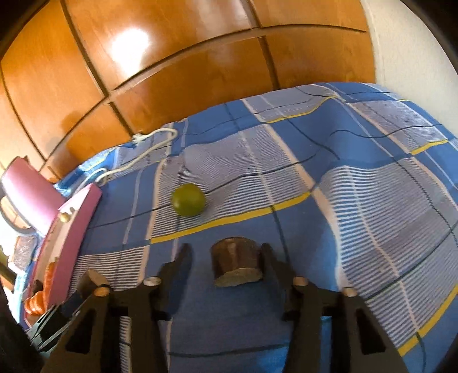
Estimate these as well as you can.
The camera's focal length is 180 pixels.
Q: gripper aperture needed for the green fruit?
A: 0.032m
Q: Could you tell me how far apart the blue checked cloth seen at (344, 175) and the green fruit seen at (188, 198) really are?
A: 0.138m
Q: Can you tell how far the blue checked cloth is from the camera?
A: 0.119m
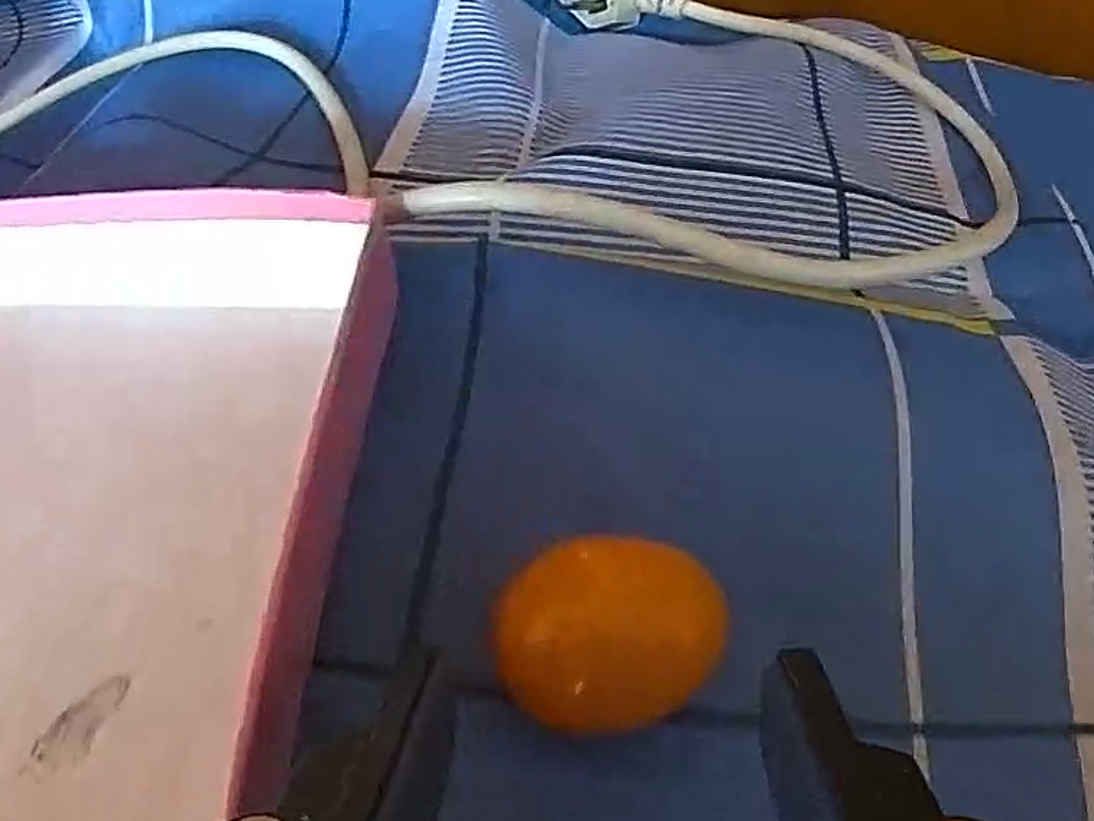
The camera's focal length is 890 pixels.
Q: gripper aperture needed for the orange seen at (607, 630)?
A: 0.037m
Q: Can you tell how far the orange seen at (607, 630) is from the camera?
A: 0.133m
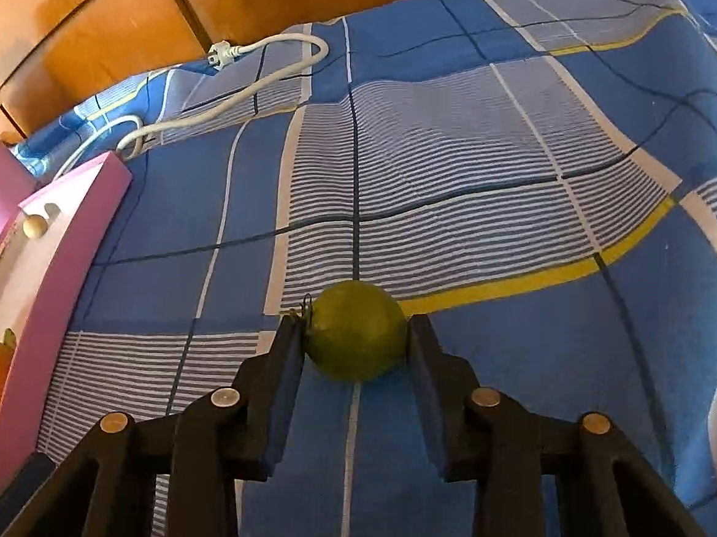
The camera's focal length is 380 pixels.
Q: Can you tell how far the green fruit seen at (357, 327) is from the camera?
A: 0.104m
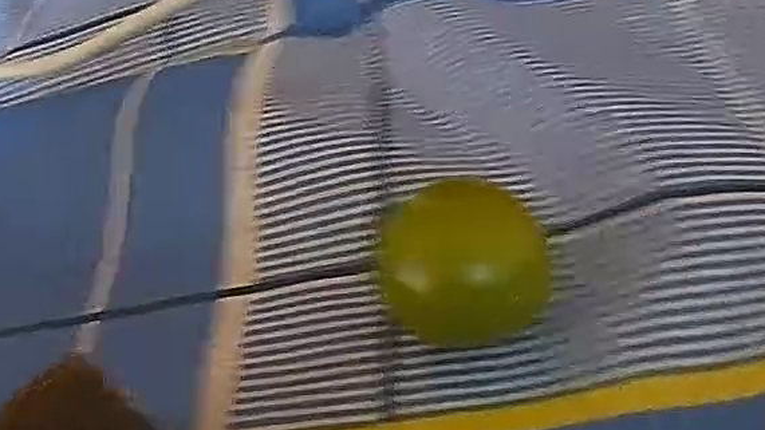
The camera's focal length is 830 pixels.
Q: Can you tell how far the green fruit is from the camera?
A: 0.146m
